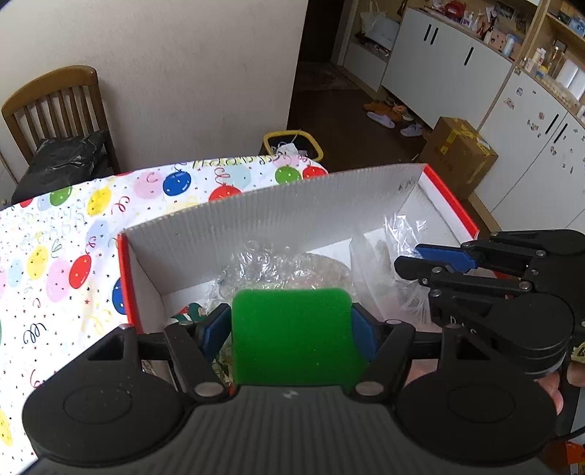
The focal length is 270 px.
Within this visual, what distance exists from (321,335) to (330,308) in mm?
15

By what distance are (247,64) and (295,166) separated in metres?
0.761

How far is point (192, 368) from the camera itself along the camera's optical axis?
0.069 m

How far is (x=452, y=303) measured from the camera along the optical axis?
12.5cm

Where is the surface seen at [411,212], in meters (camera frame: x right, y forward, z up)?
(0.136, 0.282, 0.035)

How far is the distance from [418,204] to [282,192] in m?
0.159

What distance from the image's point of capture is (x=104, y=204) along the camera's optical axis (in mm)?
291

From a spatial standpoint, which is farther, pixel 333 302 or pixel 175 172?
pixel 175 172

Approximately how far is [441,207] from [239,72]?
0.940m

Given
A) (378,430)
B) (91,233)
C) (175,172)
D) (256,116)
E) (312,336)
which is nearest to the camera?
(378,430)

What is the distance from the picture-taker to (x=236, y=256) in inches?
9.27

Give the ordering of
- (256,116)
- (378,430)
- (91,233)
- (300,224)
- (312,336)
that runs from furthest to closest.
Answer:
(256,116), (91,233), (300,224), (312,336), (378,430)

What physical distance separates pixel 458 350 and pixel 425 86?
2.145 metres

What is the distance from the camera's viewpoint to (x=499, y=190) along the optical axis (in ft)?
4.283

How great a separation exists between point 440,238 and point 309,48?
280.8cm

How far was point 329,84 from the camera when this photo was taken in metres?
2.172

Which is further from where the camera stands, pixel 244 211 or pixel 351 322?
pixel 244 211

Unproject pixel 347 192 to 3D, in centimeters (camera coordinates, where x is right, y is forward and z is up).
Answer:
(5.1, 23.5, 4.5)

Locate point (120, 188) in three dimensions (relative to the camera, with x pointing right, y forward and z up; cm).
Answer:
(-22.1, 30.4, 7.2)

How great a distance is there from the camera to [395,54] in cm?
171.0

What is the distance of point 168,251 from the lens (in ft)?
0.632

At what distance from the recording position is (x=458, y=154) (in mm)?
1280

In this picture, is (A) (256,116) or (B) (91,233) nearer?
(B) (91,233)
